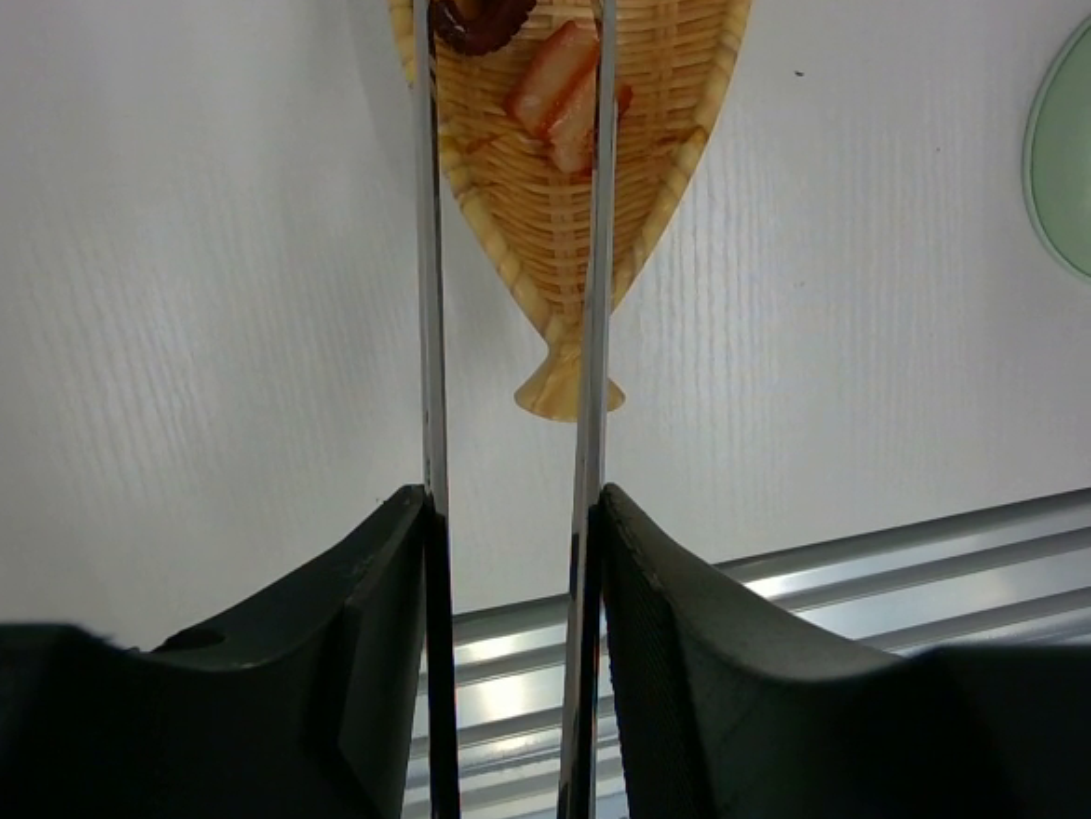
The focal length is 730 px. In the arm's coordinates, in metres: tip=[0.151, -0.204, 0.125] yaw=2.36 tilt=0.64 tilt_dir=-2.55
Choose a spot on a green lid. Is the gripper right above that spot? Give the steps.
Green lid: pixel (1060, 120)
Where the gripper would land: (467, 384)
Gap right in the image ≈ 0.204 m
Gap up in the image ≈ 0.090 m
Image right, in the arm's axes = (cos(yaw), sin(yaw)) = (cos(2.36), sin(2.36)) = (-0.710, 0.704)
Image up, in the arm's axes = (-sin(yaw), cos(yaw)) = (-0.704, -0.710)
Move = gap right · image right + gap up · image up = 0.204 · (-0.710, 0.704) + 0.090 · (-0.704, -0.710) = (-0.208, 0.080) m
Goal = tip + move = (0.151, -0.204) + (-0.208, 0.080) = (-0.057, -0.124) m
Length of the move = √((-0.208)² + 0.080²) = 0.223 m
Lined up (within 0.02 m)? 0.223 ≥ 0.02, so no
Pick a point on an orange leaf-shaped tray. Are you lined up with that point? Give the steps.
Orange leaf-shaped tray: pixel (684, 8)
Where the gripper would land: (467, 384)
Gap right in the image ≈ 0.066 m
Gap up in the image ≈ 0.119 m
Image right, in the arm's axes = (cos(yaw), sin(yaw)) = (cos(2.36), sin(2.36)) = (-0.710, 0.704)
Image up, in the arm's axes = (-sin(yaw), cos(yaw)) = (-0.704, -0.710)
Move = gap right · image right + gap up · image up = 0.066 · (-0.710, 0.704) + 0.119 · (-0.704, -0.710) = (-0.131, -0.038) m
Goal = tip + move = (0.151, -0.204) + (-0.131, -0.038) = (0.020, -0.242) m
Length of the move = √((-0.131)² + (-0.038)²) = 0.136 m
Lined up (within 0.02 m)? 0.136 ≥ 0.02, so no
